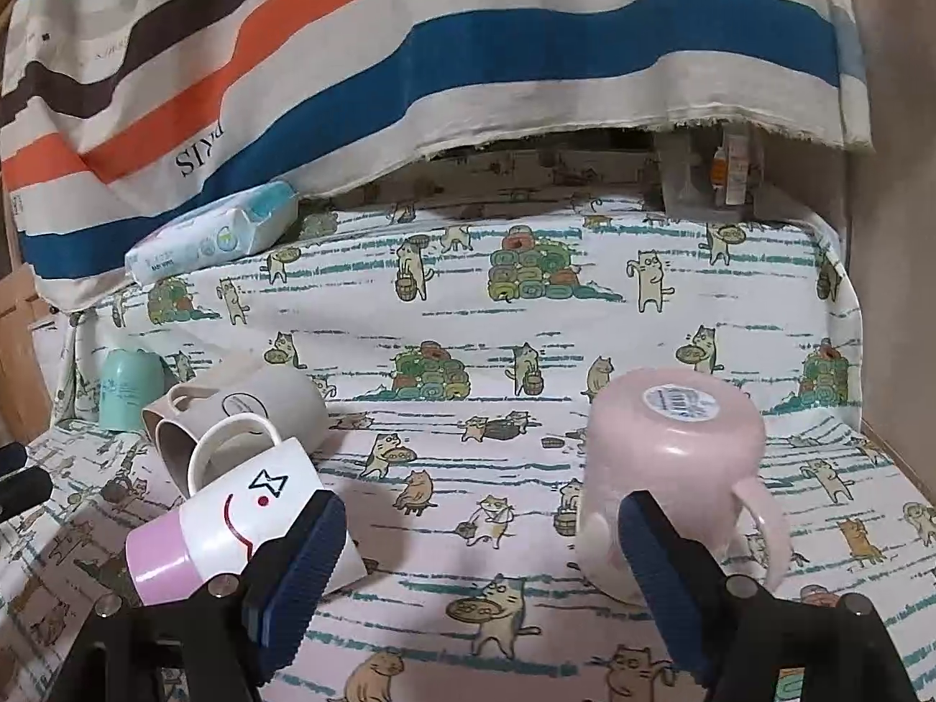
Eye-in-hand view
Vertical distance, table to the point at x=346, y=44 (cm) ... 34.3
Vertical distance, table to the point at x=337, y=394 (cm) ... 0.0
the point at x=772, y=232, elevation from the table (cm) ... 15.0
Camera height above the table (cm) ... 17.9
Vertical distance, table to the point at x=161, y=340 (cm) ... 7.5
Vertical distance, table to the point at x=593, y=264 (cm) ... 11.7
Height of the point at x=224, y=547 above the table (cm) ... 5.8
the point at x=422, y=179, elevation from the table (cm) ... 20.2
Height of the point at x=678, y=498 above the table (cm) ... 6.7
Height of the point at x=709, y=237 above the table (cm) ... 14.2
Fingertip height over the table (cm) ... 9.3
